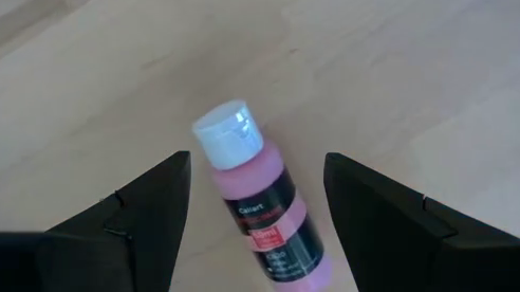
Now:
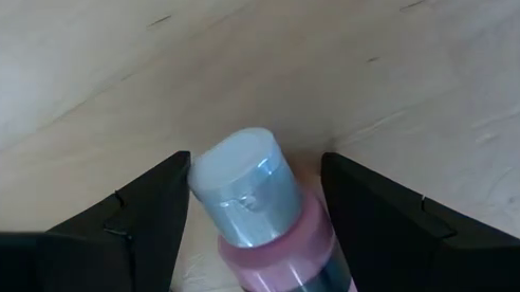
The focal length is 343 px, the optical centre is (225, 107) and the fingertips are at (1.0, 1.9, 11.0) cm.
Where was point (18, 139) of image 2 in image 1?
[31, 154]
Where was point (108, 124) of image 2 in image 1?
[109, 137]
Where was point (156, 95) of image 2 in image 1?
[148, 113]
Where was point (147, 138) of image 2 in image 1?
[142, 146]
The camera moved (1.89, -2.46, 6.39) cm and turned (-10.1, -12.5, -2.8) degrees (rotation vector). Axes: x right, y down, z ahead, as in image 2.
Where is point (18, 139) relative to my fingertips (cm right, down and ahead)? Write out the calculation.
In image 1: (31, 154)
Lens distortion: small
Without the rotation = (31, 154) rotated by (10.1, 12.5, 2.8) degrees = (121, 85)
Disparity in x = 121 - 18 = 103 px
Pixels from centre = 121 - 225 = -104 px
Depth = (focal length * move right - pixels from centre * move ahead) / disparity = (343 * 1.89 - (-104) * 6.39) / 103 = (648.27 - (-664.56)) / 103 = 1312.83 / 103 = 12.7 cm
Right of the camera = (x - centre x) * depth / focal length = (18 - 225) * 12.7 / 343 = -7.7 cm
Down from the camera = (y - centre y) * depth / focal length = (139 - 107) * 12.7 / 343 = 1.2 cm
From the fingertips = (right, down, depth) - fingertips = (-7.7, 1.2, 12.7) - (1.0, 1.9, 11.0) = (-8.7, -0.7, 1.7) cm
Between the fingers? no
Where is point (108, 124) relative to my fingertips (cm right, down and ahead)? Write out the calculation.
In image 1: (109, 137)
Lens distortion: small
Without the rotation = (109, 137) rotated by (10.1, 12.5, 2.8) degrees = (188, 73)
Disparity in x = 188 - 108 = 80 px
Pixels from centre = 188 - 225 = -37 px
Depth = (focal length * move right - pixels from centre * move ahead) / disparity = (343 * 1.89 - (-37) * 6.39) / 80 = (648.27 - (-236.43)) / 80 = 884.7 / 80 = 11.1 cm
Right of the camera = (x - centre x) * depth / focal length = (108 - 225) * 11.1 / 343 = -3.8 cm
Down from the camera = (y - centre y) * depth / focal length = (124 - 107) * 11.1 / 343 = 0.6 cm
From the fingertips = (right, down, depth) - fingertips = (-3.8, 0.6, 11.1) - (1.0, 1.9, 11.0) = (-4.8, -1.3, 0.1) cm
Between the fingers? maybe
